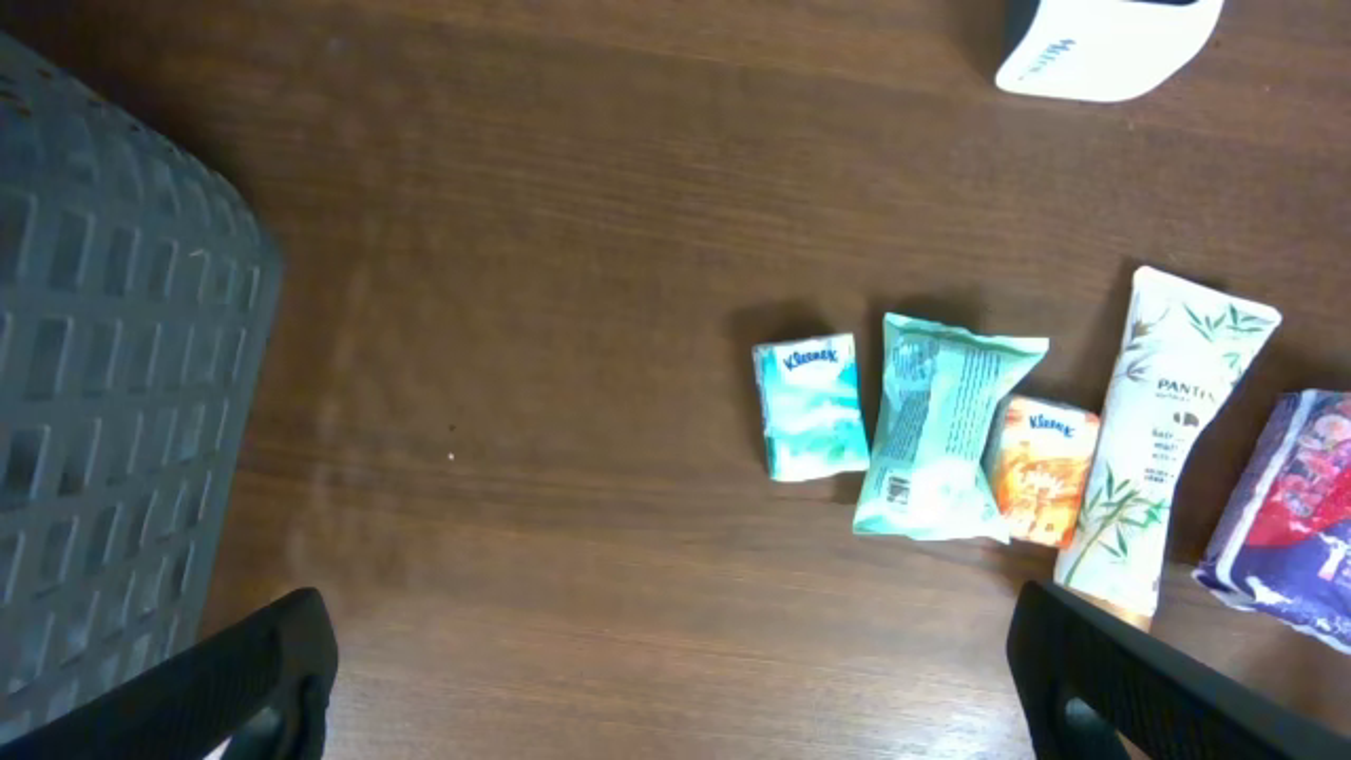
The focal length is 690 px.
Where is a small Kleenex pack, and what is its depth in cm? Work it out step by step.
Pixel: (813, 408)
Edge pixels: (801, 340), (821, 478)
Apparent span = √((821 - 801)² + (478 - 340)²) = 139 px
Actual span ≈ 7.5 cm
Depth = focal length · actual span / apparent span = 690 · 7.5 / 139 = 37.2 cm
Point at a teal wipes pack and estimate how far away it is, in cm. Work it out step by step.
Pixel: (944, 423)
Edge pixels: (931, 539), (966, 331)
Apparent span = √((966 - 931)² + (539 - 331)²) = 211 px
Actual span ≈ 11.4 cm
Depth = focal length · actual span / apparent span = 690 · 11.4 / 211 = 37.3 cm
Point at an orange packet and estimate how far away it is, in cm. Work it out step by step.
Pixel: (1043, 469)
Edge pixels: (1019, 540), (1051, 404)
Apparent span = √((1051 - 1019)² + (540 - 404)²) = 140 px
Actual span ≈ 7.7 cm
Depth = focal length · actual span / apparent span = 690 · 7.7 / 140 = 38.0 cm
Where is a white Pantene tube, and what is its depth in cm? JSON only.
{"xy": [1159, 431], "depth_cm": 36.0}
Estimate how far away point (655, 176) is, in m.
0.389
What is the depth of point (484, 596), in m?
0.390
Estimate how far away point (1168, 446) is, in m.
0.357
